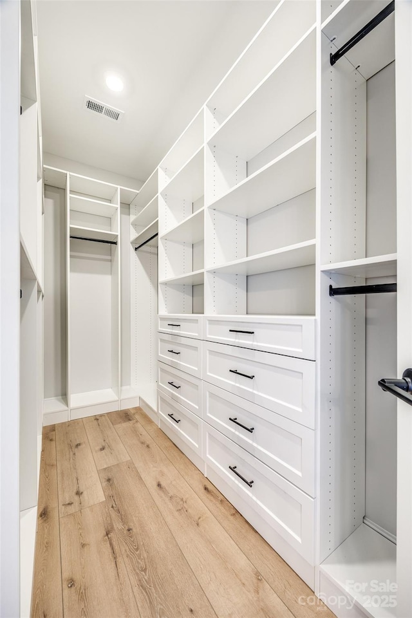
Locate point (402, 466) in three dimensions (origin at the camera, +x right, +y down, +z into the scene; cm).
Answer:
(50, 40, 68)

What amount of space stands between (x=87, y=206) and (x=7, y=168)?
2.60 m

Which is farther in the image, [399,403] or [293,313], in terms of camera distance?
[293,313]

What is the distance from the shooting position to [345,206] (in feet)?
3.61

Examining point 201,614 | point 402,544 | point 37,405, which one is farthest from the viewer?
point 37,405

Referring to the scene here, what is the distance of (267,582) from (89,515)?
94 cm

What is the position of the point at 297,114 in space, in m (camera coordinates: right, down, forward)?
(0.48, -1.04, 1.41)

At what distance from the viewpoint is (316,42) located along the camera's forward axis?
3.34 ft

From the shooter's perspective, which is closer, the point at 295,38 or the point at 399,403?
the point at 399,403

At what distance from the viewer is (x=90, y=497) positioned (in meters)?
1.54

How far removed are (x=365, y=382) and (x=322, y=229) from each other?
72 cm

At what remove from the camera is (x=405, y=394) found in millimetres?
657

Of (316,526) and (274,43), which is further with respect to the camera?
(274,43)

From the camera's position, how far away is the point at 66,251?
253 centimetres

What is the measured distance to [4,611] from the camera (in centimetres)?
55

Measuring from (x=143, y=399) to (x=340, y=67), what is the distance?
286 cm

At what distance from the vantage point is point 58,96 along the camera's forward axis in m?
2.05

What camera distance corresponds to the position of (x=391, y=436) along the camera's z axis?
1116mm

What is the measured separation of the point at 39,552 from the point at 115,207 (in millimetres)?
2820

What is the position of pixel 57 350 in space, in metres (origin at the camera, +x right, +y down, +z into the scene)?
(-1.59, 0.45, 2.84)

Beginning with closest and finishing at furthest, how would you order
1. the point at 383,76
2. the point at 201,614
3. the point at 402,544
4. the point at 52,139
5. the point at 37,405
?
the point at 402,544
the point at 201,614
the point at 383,76
the point at 37,405
the point at 52,139

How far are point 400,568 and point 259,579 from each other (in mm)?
636

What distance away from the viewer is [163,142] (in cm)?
258
